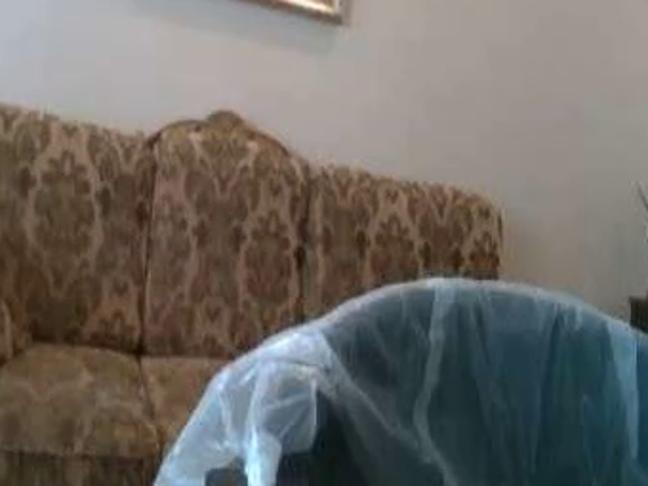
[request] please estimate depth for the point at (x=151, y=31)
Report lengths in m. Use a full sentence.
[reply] The z-distance from the camera to the point at (x=151, y=31) is 2.14 m.
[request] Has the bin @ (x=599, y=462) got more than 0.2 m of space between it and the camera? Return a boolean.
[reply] True
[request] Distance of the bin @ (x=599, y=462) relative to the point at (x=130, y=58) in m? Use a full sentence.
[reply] As the crow flies, the point at (x=130, y=58) to the bin @ (x=599, y=462) is 2.05 m.
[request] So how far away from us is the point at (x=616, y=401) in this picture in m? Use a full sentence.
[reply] The point at (x=616, y=401) is at a depth of 0.32 m.
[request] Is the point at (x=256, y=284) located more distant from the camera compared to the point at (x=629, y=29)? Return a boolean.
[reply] False
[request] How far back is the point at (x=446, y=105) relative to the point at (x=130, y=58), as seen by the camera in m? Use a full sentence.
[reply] Measured from the camera, the point at (x=446, y=105) sits behind the point at (x=130, y=58) by 0.49 m.
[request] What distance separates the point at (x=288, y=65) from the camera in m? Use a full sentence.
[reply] Measured from the camera, the point at (x=288, y=65) is 2.34 m away.
